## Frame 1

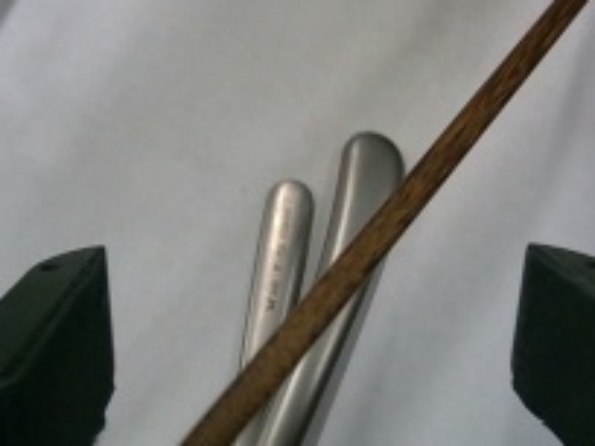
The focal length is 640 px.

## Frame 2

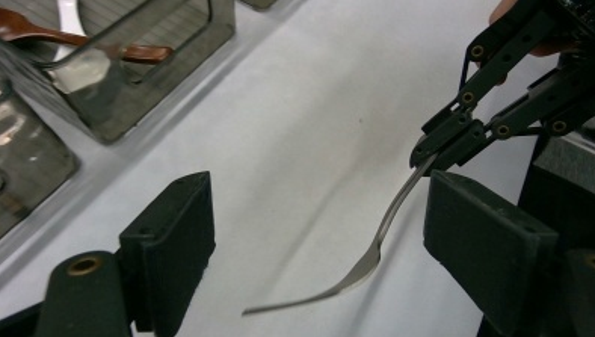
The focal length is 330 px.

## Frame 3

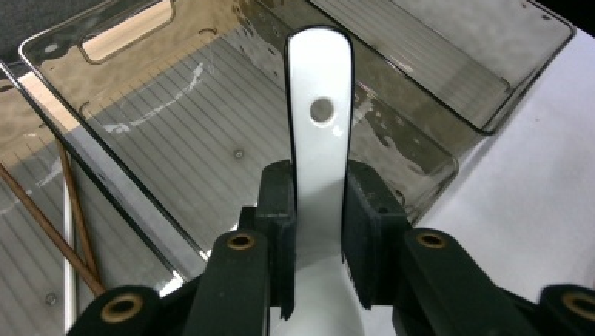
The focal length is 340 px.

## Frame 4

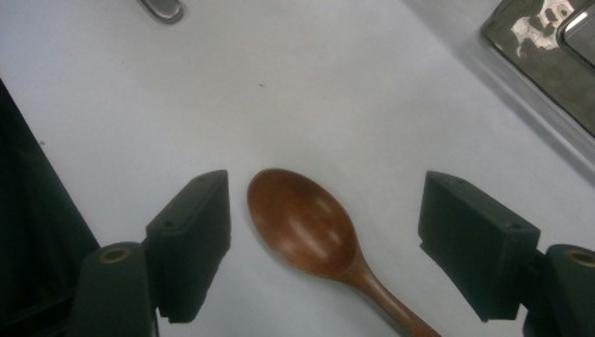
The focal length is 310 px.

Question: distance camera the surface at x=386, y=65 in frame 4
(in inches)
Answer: The surface at x=386, y=65 in frame 4 sits 7.6 inches from the camera.

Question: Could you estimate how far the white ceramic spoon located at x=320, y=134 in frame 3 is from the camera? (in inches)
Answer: The estimated depth of the white ceramic spoon located at x=320, y=134 in frame 3 from the camera is 3.5 inches.

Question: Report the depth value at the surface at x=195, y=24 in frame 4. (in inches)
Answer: The distance from the camera to the surface at x=195, y=24 in frame 4 is 7.9 inches.

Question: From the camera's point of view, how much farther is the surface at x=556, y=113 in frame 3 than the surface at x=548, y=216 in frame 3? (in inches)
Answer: The depth of the surface at x=556, y=113 in frame 3 minus the depth of the surface at x=548, y=216 in frame 3 comes out to 1.9 inches.

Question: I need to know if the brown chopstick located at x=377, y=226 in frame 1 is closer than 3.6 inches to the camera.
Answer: no

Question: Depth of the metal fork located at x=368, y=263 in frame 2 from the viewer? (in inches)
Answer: From where the picture was taken, the metal fork located at x=368, y=263 in frame 2 is about 8.1 inches away.

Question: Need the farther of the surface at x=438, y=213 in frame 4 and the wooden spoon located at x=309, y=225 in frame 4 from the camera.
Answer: Of the surface at x=438, y=213 in frame 4 and the wooden spoon located at x=309, y=225 in frame 4, the one sitting further away is the wooden spoon located at x=309, y=225 in frame 4.

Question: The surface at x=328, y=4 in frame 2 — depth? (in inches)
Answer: The surface at x=328, y=4 in frame 2 has a depth from the camera of 12.6 inches.

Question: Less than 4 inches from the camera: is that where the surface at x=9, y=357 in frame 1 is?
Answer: yes

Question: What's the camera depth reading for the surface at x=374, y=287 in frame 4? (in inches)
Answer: Relative to the camera, the surface at x=374, y=287 in frame 4 sits at a depth of 5.9 inches.

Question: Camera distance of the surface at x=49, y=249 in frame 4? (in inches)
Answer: Measured from the camera, the surface at x=49, y=249 in frame 4 is 7.2 inches away.

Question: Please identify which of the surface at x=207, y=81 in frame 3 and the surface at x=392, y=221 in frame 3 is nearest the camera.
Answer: From the camera's viewpoint, the closer of the surface at x=207, y=81 in frame 3 and the surface at x=392, y=221 in frame 3 is the surface at x=392, y=221 in frame 3.

